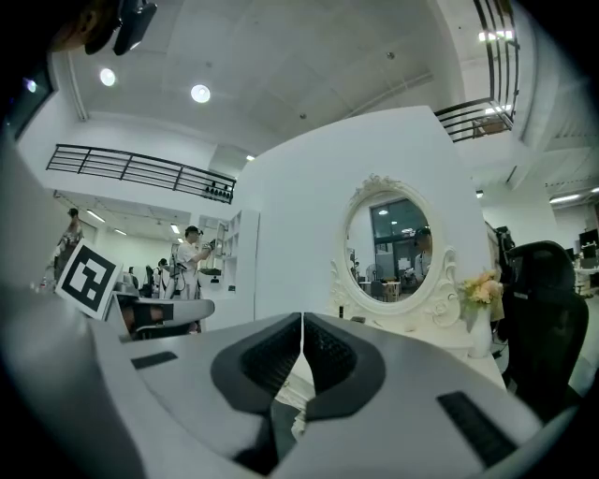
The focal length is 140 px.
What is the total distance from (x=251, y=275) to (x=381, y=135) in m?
1.857

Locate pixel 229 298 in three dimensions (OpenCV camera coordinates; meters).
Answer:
(-0.833, 0.677, 1.497)

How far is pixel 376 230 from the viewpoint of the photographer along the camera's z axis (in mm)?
700

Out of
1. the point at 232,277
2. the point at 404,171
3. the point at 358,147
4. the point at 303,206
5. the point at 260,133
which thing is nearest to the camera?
the point at 404,171

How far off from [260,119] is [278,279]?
204.51 inches

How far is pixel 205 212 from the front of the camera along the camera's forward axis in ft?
9.781

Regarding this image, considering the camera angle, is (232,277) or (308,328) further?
(232,277)

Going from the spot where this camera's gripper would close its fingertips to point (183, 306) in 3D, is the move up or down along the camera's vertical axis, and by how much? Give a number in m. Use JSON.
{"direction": "down", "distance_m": 0.025}

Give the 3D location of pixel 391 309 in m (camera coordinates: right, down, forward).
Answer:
(0.408, 0.304, 0.533)

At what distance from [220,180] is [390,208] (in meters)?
4.305

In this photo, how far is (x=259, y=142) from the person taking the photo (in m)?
4.258

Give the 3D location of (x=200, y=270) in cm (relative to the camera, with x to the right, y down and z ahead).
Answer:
(-194.8, 57.4, 239.7)

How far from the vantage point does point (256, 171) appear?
2.358m

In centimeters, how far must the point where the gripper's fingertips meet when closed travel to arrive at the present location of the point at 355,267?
73.3

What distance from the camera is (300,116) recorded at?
12.237 ft

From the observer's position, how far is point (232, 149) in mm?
4205

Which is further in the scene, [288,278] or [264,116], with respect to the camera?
[264,116]

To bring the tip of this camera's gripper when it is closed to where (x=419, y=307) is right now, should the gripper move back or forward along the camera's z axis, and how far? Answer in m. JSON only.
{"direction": "forward", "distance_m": 0.344}

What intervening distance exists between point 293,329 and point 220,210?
3767mm

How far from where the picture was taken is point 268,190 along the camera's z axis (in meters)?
1.797

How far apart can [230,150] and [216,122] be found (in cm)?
107.8

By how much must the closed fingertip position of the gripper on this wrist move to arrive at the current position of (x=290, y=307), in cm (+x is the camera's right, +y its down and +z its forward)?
(-7.6, 49.4, 100.1)

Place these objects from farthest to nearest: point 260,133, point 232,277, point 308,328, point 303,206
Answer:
point 260,133, point 232,277, point 303,206, point 308,328

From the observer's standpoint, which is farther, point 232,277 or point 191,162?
point 191,162

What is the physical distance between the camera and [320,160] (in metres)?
1.101

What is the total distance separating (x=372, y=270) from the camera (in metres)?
0.689

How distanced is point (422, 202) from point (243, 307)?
1909 millimetres
